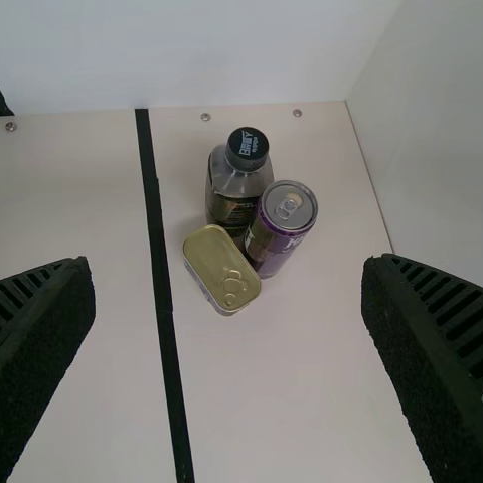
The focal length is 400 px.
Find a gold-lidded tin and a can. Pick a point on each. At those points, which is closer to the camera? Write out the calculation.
Gold-lidded tin: at (229, 284), depth ≈ 43.8 cm
Can: at (288, 205), depth ≈ 36.9 cm
Compare the depths: 36.9 < 43.8
Closer to the camera: can
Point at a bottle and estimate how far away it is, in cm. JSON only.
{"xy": [240, 173], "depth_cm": 38.3}
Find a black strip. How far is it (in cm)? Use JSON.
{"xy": [182, 457], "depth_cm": 40.8}
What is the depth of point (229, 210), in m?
0.426
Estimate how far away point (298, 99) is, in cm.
60.6
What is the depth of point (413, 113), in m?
0.478
